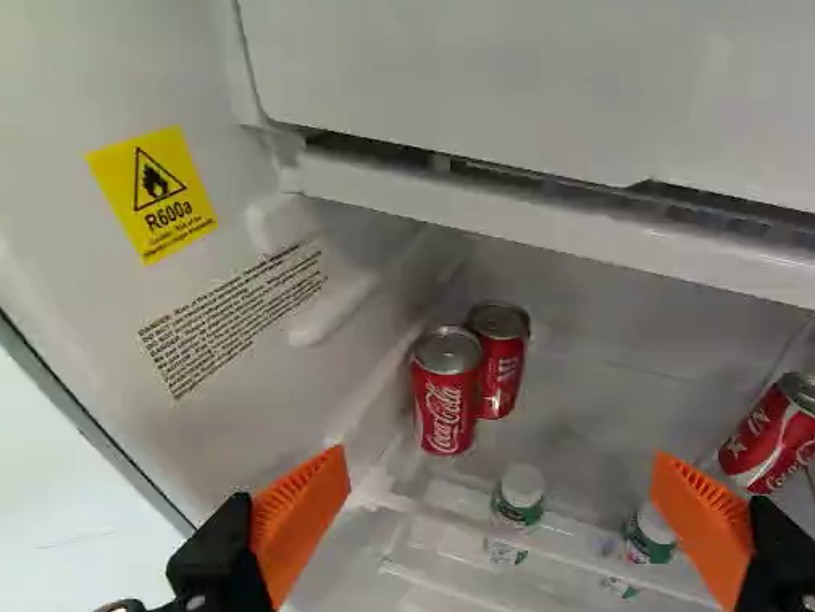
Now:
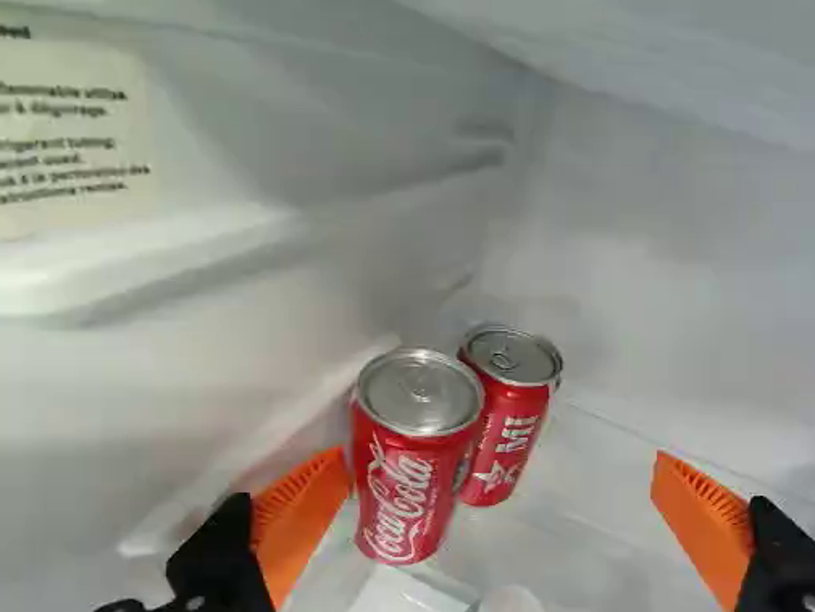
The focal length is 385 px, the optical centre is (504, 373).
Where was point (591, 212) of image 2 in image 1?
hidden
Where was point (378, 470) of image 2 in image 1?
[431, 397]
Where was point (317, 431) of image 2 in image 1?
[395, 378]
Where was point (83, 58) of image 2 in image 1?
[312, 246]
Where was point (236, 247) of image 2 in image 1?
[355, 296]
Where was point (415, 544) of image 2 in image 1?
[457, 440]
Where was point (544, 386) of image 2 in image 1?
[520, 337]
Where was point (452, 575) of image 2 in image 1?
[480, 473]
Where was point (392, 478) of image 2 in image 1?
[440, 400]
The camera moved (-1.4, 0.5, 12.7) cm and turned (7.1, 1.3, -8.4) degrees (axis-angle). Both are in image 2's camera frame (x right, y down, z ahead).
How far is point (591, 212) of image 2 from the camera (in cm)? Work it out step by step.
In image 1: hidden, so can't triangulate
Depth ≈ 29.3 cm
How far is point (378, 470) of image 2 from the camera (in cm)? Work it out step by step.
In image 1: (431, 397)
Lens distortion: small
With the camera's turn undone = (431, 397) rotated by (-7.1, -1.3, 8.4) degrees = (415, 434)
Disparity in x = 415 - 378 = 37 px
Pixels from centre = 415 - 504 = -89 px
Depth = (focal length * move right - pixels from centre * move ahead) / disparity = (385 * (-1.4) - (-89) * 12.7) / 37 = (-539 - (-1130.3)) / 37 = 591.3 / 37 = 16.0 cm
